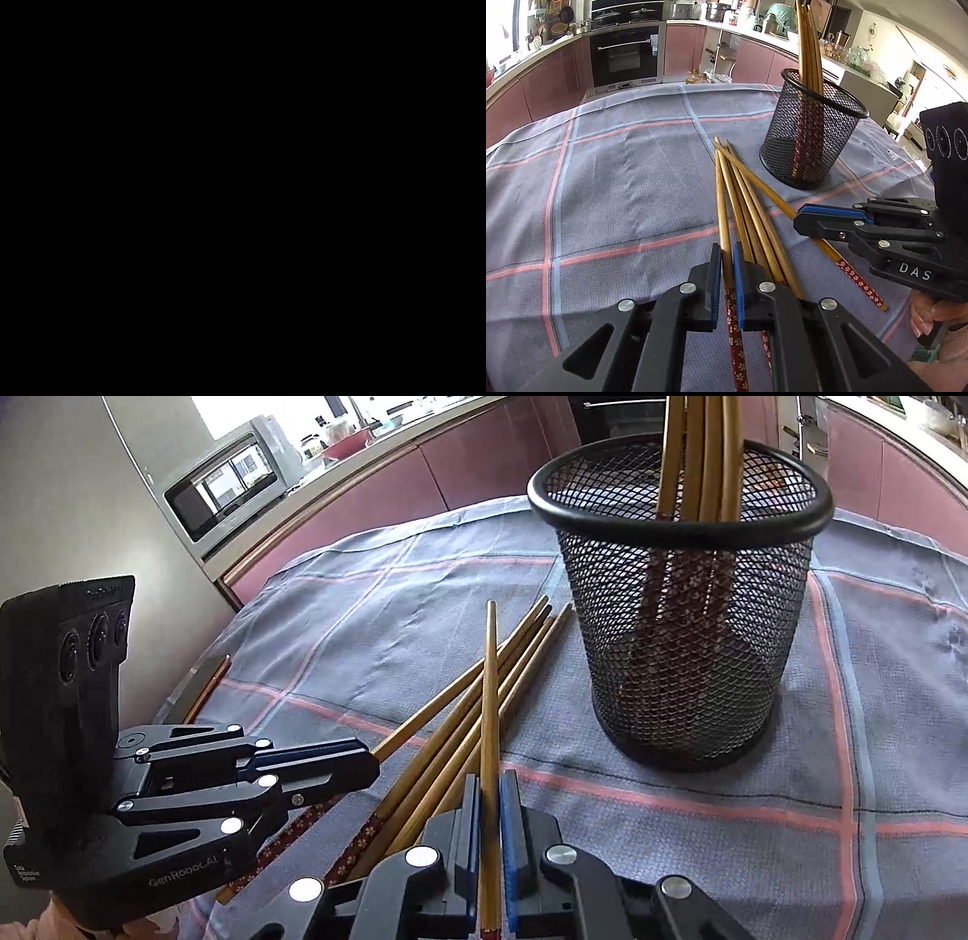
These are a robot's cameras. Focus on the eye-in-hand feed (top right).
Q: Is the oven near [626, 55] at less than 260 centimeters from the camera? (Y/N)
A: Y.
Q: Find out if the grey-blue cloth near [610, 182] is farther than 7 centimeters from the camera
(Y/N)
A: Y.
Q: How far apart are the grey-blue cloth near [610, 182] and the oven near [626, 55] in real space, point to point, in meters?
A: 2.147 meters.
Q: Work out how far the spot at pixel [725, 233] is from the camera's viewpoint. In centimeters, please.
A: 13.0 centimeters.
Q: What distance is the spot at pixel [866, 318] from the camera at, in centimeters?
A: 10.7 centimeters.
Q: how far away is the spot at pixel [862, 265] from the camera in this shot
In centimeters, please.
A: 13.8 centimeters.
